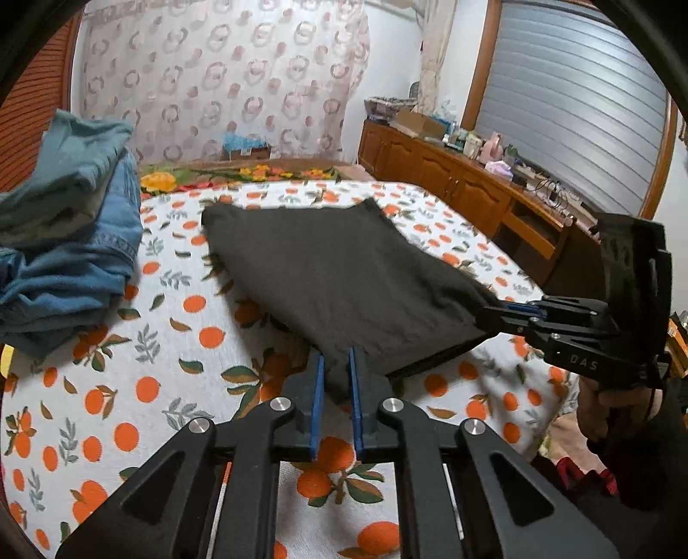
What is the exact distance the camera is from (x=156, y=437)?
0.119 metres

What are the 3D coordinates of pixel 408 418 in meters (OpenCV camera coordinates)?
(0.021, 0.037, 0.069)

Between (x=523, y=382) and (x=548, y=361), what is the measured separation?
90 millimetres

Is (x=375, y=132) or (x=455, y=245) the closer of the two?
(x=455, y=245)

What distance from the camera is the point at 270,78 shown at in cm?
142.5

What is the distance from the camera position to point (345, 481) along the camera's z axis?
0.127 metres

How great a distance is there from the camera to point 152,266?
225 mm

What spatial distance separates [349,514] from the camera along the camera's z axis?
0.366ft

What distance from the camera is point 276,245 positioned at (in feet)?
0.791

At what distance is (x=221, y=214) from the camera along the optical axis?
279 mm

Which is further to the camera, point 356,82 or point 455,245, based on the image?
point 356,82

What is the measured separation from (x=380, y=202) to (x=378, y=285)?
238 mm

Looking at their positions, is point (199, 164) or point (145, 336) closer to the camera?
point (145, 336)

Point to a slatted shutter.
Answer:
[572, 108]

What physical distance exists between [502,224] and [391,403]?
4.586 feet

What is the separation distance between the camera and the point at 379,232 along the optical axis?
300 millimetres

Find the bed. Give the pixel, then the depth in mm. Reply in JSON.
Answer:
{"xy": [172, 387], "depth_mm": 147}

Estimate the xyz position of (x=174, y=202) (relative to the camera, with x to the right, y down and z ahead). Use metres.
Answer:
(-0.237, -0.129, 0.322)

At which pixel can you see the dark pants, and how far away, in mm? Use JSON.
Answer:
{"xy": [344, 275], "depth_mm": 225}

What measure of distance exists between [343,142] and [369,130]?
0.243 metres
